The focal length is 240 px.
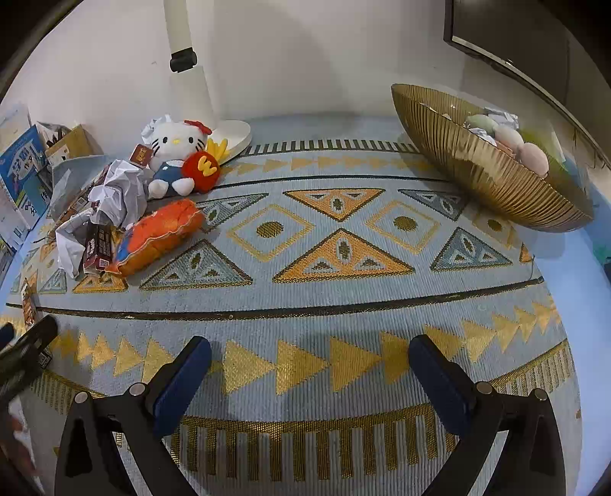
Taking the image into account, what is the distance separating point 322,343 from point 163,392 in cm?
7.4

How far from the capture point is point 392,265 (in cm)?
13.5

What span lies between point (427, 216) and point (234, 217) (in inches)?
5.71

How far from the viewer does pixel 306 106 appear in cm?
28.7

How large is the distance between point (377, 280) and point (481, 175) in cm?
11.2

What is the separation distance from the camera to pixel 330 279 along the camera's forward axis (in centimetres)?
13.1

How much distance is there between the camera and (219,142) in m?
0.225

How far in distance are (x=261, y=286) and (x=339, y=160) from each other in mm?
151

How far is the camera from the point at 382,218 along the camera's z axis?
0.523 ft

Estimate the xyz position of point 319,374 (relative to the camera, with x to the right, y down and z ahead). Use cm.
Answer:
(0.5, 4.8, 10.0)

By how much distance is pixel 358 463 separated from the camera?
0.235 ft

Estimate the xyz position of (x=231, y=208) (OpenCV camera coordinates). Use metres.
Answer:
(-0.060, -0.047, 0.171)

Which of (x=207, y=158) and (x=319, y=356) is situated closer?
(x=319, y=356)

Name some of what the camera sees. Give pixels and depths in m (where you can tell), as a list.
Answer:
- cat plush (173, 148): 0.153 m
- small dark red box (97, 247)
- gold ribbed bowl (477, 171): 0.126 m

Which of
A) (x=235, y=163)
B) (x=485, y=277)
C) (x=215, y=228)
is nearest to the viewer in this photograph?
(x=485, y=277)

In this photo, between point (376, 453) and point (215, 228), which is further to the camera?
point (215, 228)

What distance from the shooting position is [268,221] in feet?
0.525

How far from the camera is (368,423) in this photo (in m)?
0.083
